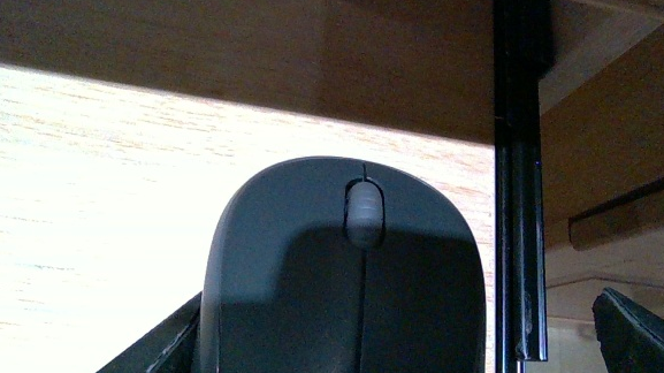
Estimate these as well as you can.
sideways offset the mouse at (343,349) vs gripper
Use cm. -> 1.2 left
